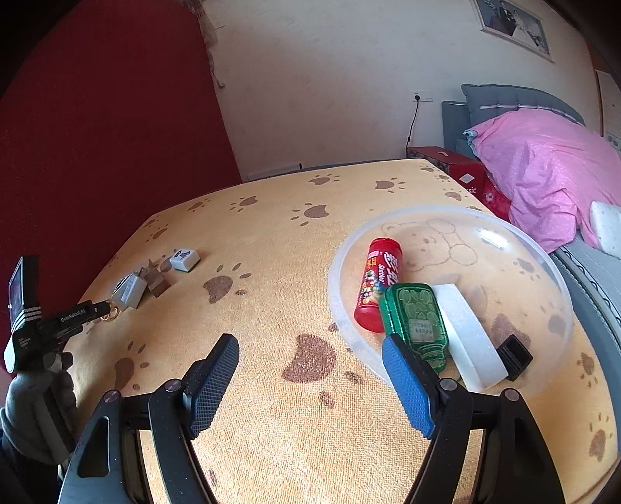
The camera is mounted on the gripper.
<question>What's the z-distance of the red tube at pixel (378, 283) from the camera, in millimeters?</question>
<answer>178</answer>
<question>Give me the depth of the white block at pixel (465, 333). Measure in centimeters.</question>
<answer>13.5</answer>
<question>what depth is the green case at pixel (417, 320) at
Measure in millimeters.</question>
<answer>141</answer>
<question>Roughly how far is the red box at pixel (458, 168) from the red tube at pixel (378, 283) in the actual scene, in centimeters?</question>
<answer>126.1</answer>
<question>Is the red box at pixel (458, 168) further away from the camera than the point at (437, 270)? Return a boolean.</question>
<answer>true</answer>
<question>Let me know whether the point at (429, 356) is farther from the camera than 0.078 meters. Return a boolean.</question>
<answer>true</answer>
